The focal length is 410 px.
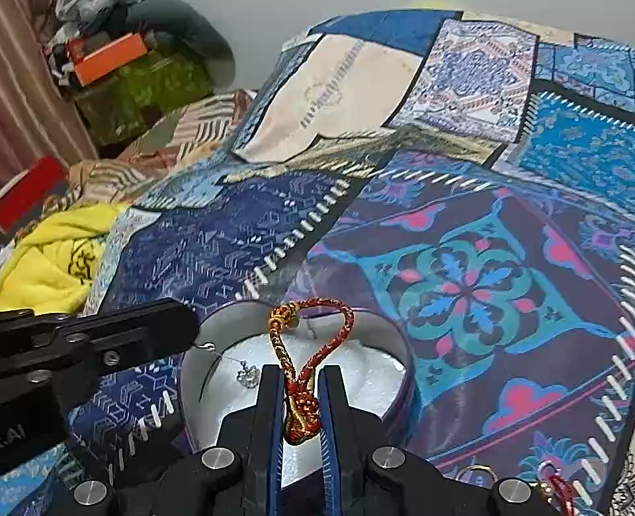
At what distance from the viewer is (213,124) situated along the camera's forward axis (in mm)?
984

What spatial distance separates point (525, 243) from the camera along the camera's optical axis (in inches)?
8.14

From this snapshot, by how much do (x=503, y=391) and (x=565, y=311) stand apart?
51mm

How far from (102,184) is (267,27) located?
102.5cm

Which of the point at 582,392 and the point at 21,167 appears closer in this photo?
the point at 582,392

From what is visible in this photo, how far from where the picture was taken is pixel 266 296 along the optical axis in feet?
0.750

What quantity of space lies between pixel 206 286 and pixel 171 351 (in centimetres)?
11.0

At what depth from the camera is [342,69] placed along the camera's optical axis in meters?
0.570

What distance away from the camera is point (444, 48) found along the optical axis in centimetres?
57.3

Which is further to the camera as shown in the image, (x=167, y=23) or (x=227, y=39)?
(x=227, y=39)

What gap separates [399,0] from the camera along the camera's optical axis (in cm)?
118.1

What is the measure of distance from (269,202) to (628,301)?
0.243 m

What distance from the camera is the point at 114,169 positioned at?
87.9cm

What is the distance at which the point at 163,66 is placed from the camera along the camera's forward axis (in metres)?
1.440

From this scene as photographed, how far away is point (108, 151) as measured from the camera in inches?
64.57

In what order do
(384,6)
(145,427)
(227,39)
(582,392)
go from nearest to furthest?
(582,392), (145,427), (384,6), (227,39)

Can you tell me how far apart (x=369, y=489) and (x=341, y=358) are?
9.8cm

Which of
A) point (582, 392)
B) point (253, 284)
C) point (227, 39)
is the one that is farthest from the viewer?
point (227, 39)

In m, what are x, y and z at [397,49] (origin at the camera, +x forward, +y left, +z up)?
(0.583, -0.131, 0.332)

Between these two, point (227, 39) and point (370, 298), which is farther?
point (227, 39)

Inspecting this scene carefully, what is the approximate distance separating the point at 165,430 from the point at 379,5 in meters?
1.459

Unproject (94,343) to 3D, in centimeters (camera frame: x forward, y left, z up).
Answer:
(11.5, 7.1, -2.7)

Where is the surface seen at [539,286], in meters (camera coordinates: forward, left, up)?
(0.186, -0.113, -0.013)
